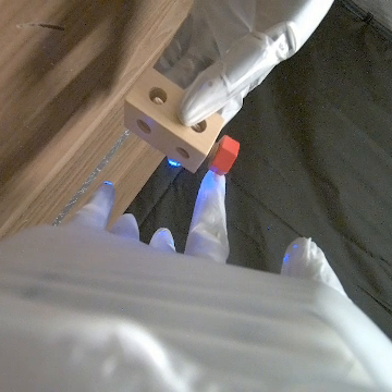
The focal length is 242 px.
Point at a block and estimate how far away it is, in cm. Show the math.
Position in the image: (168, 118)
Edges: (130, 91), (210, 148)
Apparent size = √((210 - 130)² + (148 - 91)²) = 98 px
Physical size ≈ 6.2 cm
Distance from the camera = focal length · physical size / apparent size = 242 · 6.2 / 98 = 15.3 cm
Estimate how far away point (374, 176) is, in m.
0.726
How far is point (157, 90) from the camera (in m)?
0.162
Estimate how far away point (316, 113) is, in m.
0.751
